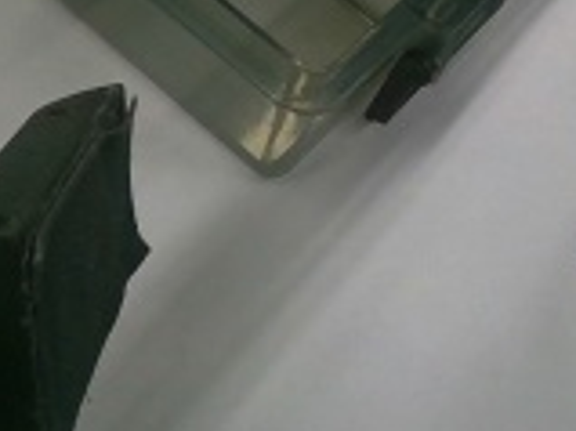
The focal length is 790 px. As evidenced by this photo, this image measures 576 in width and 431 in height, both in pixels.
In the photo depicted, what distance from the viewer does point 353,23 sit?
170 mm

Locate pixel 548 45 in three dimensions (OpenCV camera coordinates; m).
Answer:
(0.060, -0.039, 0.179)

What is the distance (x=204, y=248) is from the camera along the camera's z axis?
145mm

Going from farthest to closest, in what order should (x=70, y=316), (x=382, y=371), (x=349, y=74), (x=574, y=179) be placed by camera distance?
(x=574, y=179)
(x=382, y=371)
(x=349, y=74)
(x=70, y=316)

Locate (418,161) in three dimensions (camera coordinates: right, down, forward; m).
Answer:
(0.027, -0.011, 0.160)

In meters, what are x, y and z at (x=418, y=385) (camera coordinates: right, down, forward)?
(0.023, 0.029, 0.142)

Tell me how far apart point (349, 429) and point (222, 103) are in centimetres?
6.1

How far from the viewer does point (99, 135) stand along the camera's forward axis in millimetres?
93

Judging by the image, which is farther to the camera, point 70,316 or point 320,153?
point 320,153

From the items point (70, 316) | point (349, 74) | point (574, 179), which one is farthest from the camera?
point (574, 179)

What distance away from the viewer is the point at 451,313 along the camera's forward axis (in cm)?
14.9

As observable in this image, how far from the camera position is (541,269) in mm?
155

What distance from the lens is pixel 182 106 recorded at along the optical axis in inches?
6.12

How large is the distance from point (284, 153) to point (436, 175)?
3.5cm

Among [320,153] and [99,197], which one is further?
[320,153]

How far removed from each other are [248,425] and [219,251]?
0.101 ft

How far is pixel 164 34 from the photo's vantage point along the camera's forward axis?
0.459 feet

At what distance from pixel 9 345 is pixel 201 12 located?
0.211ft

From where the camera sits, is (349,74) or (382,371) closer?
(349,74)

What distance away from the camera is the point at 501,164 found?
16.4 centimetres

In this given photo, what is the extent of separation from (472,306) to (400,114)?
1.66 inches

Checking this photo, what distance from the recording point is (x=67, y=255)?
0.268 ft

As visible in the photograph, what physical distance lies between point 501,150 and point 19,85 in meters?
0.099
